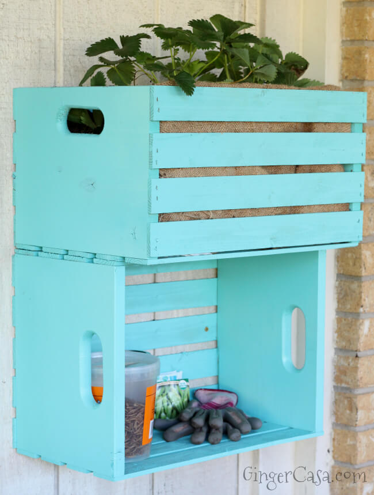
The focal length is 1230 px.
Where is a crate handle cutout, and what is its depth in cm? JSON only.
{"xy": [90, 370], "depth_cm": 180.4}
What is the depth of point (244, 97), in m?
1.788
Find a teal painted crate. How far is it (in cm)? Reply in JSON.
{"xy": [134, 152], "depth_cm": 169.8}
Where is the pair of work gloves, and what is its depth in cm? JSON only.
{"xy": [209, 419], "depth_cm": 198.0}
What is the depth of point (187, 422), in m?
2.003
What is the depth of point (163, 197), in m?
1.695
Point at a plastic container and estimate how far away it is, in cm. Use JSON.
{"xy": [133, 399], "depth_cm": 184.9}
